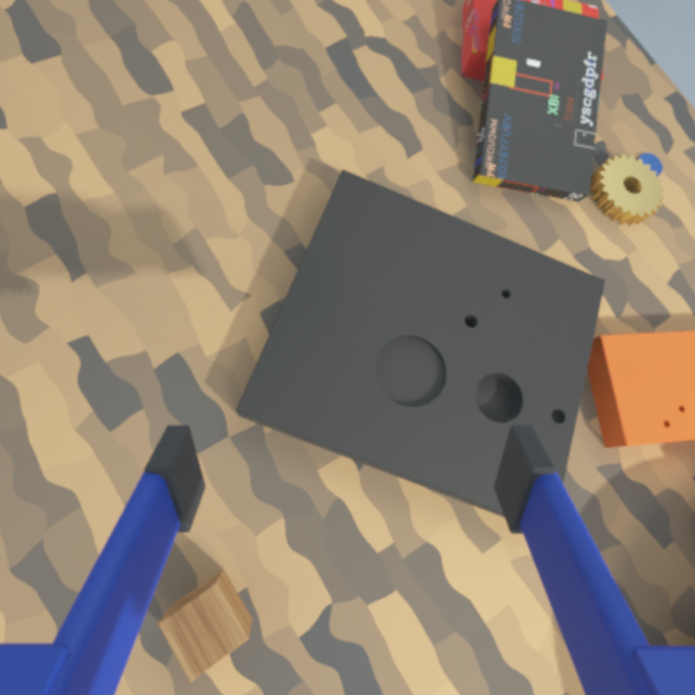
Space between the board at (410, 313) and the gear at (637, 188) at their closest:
6.1 centimeters
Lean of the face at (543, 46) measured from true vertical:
77°
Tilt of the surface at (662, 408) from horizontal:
0°
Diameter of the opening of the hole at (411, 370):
3.8 centimeters
